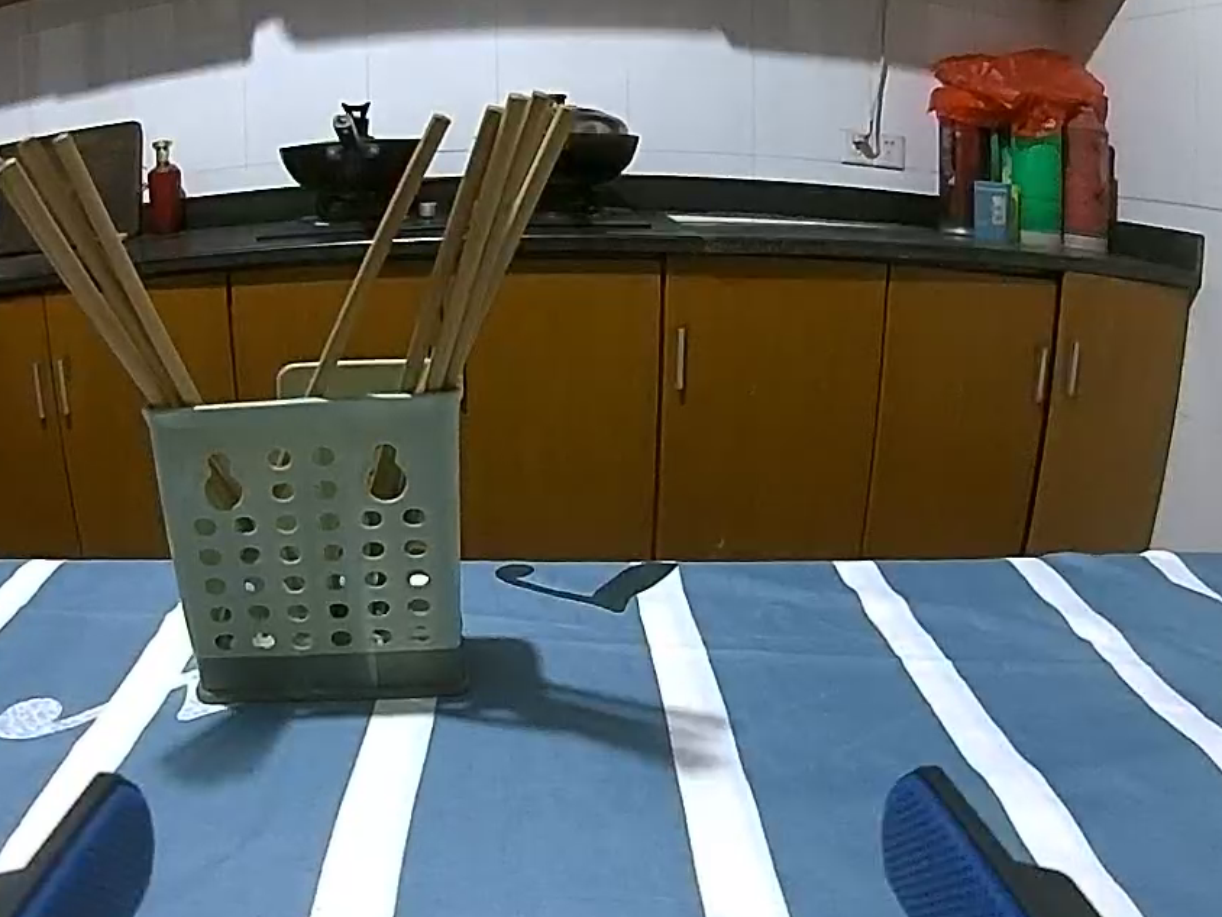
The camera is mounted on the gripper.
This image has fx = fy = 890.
Prompt: Can you estimate how wide the perforated holder actually is? I need it in centimetres. A rough figure will do.
Response: 13

Prompt: What depth would a depth sensor at the camera report for the chopstick at (490, 123)? I need it in centimetres. A rough figure will do.
Response: 28

Prompt: Any idea how far the chopstick at (490, 123) is from the perforated holder at (312, 516)? I need it in centimetres. A rough figure will do.
Response: 18

